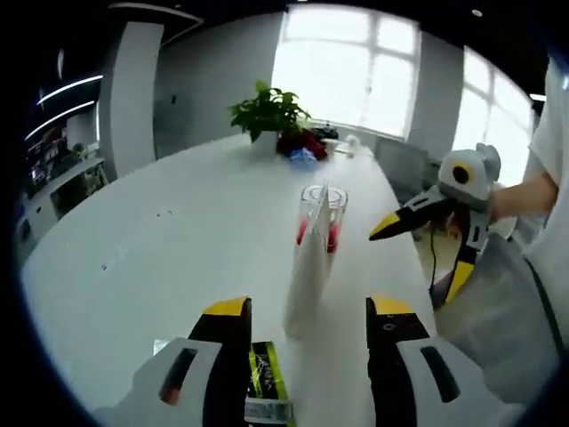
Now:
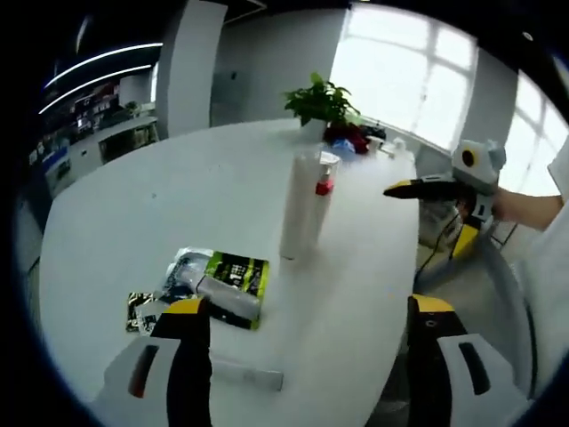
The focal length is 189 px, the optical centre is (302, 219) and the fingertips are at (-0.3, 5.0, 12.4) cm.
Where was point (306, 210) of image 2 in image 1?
[319, 276]
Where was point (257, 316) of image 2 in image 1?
[291, 417]
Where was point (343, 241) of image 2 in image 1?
[342, 283]
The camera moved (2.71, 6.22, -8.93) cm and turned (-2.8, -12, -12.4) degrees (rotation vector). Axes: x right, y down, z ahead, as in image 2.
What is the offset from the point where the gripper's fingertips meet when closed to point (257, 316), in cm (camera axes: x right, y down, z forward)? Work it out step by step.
Same point in image 1: (291, 417)
Lens distortion: too large to triangulate
Depth ≈ 21.0 cm
Right of the camera ≈ -5.7 cm
Down from the camera ≈ 12.2 cm
Offset = (right, down, depth) - fingertips = (-5.7, 12.2, 21.0) - (-0.3, 5.0, 12.4) = (-5.4, 7.2, 8.6) cm
Between the fingers? no
